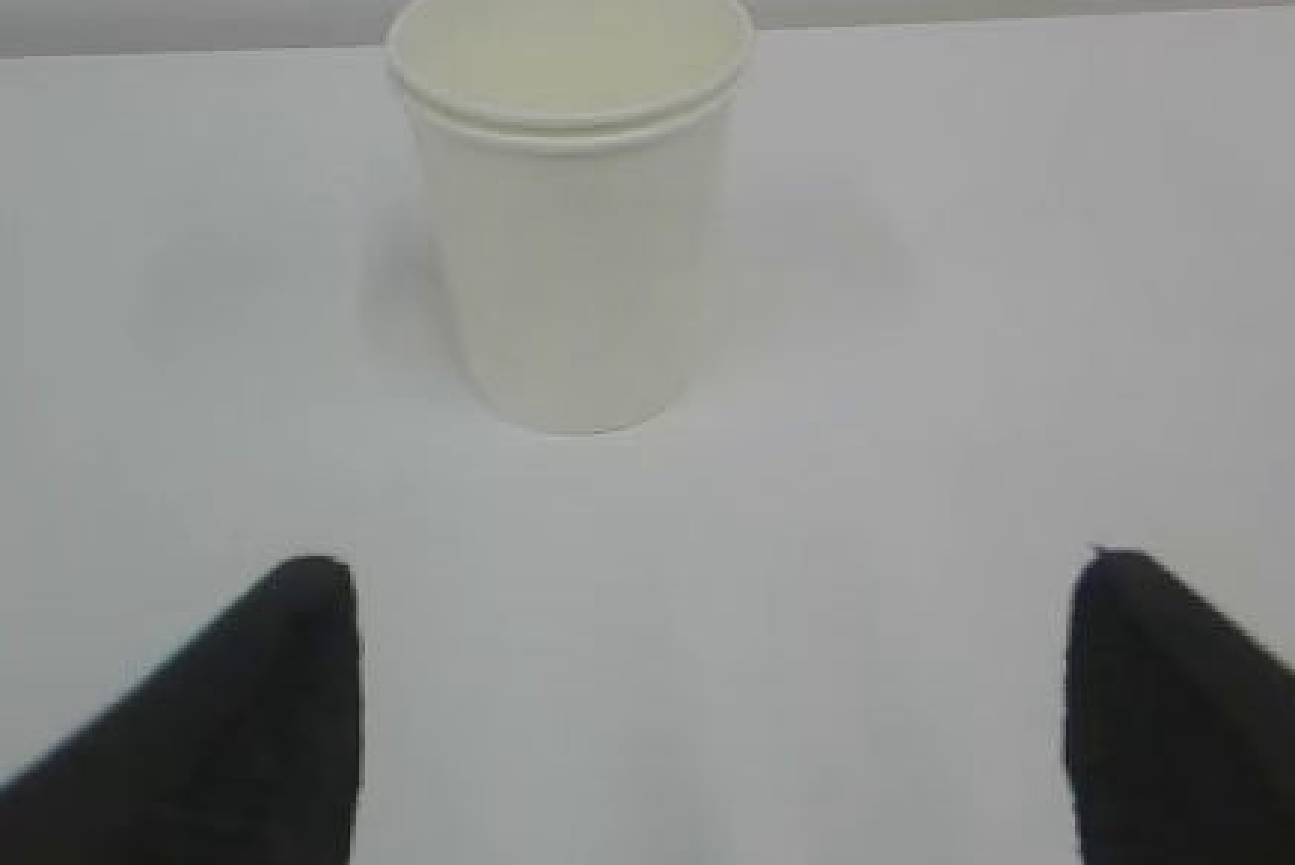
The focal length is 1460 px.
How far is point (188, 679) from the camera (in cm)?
9.1
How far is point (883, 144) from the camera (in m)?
0.429
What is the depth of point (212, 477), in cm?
31.0
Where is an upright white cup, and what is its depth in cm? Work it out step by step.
Location: (568, 197)
Edges: (421, 163), (710, 218)
Span in pixels = √((710 - 421)² + (218 - 163)²) = 294 px
Real span ≈ 5.9 cm
Depth = focal length · real span / span in pixels = 1460 · 5.9 / 294 = 29.3 cm
